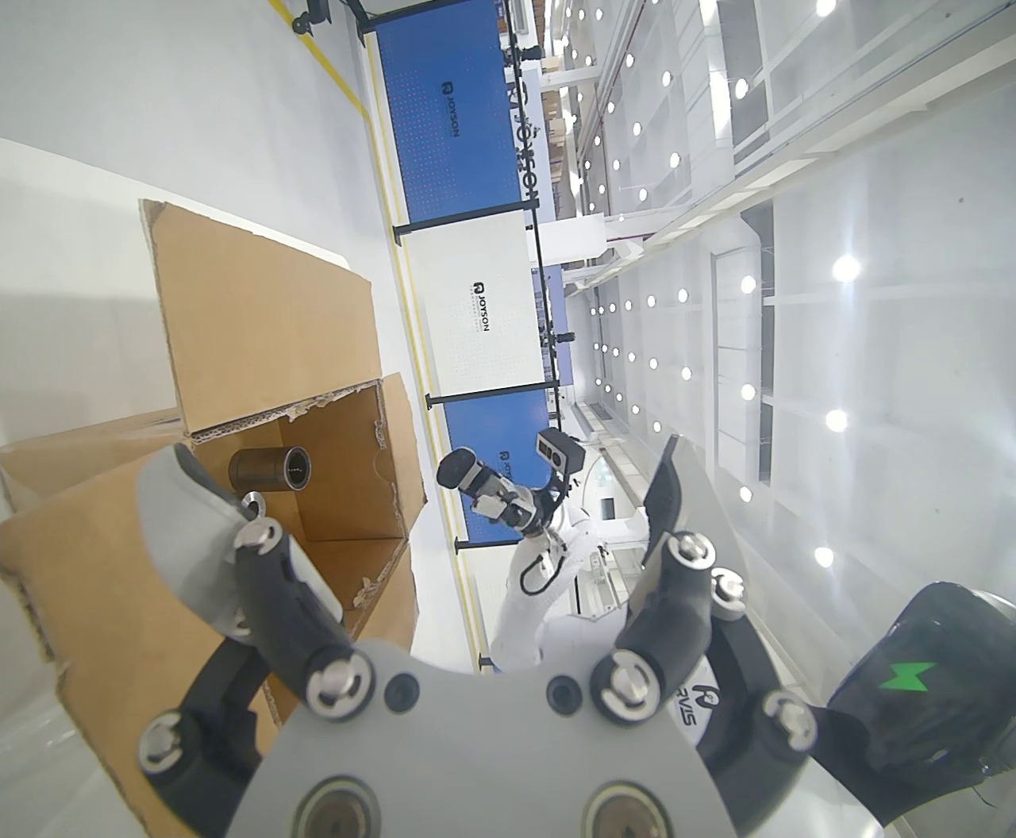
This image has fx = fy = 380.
Grasp planning: width of the metal cylinder at <255, 470>?
Answer: 4.8 centimeters.
From the box at <270, 330>, how far is the metal cylinder at <255, 470>?
Answer: 20.5 centimeters.
How far away from the viewer does the metal cylinder at <255, 470> sit?
Answer: 40.2 centimeters.
